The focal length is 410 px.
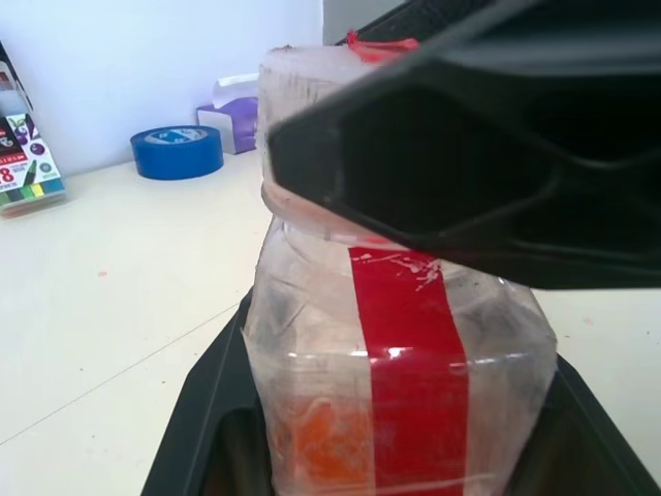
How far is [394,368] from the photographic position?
0.179ft

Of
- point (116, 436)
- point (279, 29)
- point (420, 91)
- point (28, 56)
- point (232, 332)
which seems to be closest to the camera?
point (420, 91)

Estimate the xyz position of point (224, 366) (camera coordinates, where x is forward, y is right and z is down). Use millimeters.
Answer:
(64, -17, 18)

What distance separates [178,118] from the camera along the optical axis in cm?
65.0

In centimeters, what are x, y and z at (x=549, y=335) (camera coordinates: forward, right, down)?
(6.2, 3.3, 1.3)

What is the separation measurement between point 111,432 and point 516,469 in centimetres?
21.8

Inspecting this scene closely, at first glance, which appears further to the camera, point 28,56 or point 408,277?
point 28,56

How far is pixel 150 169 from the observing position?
54.4cm

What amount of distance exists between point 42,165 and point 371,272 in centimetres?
52.5

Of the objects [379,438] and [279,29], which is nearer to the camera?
[379,438]

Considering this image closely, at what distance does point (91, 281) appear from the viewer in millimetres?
333

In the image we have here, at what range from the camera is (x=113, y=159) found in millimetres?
592

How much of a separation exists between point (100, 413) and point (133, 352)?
47 mm

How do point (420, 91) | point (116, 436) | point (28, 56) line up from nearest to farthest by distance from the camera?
1. point (420, 91)
2. point (116, 436)
3. point (28, 56)

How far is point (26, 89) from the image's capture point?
0.492 metres

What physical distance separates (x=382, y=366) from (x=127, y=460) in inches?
7.93

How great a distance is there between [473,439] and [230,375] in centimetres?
3.7

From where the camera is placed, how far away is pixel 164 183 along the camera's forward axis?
21.12 inches

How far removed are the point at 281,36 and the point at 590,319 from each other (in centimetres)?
70.3

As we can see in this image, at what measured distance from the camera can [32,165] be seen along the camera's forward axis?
0.450 metres

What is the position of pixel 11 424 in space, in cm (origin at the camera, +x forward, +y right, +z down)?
(21.7, -17.2, 9.5)

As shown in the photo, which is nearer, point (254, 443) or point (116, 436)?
point (254, 443)

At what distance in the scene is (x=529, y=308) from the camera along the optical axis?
6.4cm
